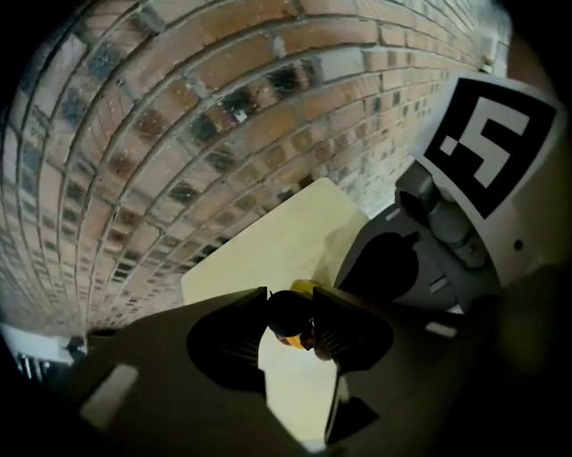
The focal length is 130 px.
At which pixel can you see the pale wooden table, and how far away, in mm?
[267,250], 335 mm

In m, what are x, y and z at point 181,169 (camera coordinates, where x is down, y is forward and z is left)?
(-0.094, 0.182, 0.177)

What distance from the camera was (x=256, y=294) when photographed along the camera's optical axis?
0.084 m

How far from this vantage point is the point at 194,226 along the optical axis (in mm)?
286

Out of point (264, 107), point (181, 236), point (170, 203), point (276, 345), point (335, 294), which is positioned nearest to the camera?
point (335, 294)

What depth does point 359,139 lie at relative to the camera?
12.52 inches

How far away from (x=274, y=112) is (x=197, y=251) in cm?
40.6

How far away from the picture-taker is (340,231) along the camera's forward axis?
0.967 ft

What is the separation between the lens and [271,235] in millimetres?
349

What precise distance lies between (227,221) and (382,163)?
63.8 cm

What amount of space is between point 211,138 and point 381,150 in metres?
0.537

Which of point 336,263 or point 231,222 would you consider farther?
point 231,222

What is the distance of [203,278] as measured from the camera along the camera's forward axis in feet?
1.205

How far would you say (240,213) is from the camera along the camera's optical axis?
1.096 feet

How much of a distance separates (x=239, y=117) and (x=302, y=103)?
113 millimetres

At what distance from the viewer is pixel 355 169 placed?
42.0cm

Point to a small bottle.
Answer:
[302, 287]

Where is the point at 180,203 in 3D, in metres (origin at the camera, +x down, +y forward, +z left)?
(-0.044, 0.226, 0.213)

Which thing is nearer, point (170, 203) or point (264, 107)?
point (264, 107)
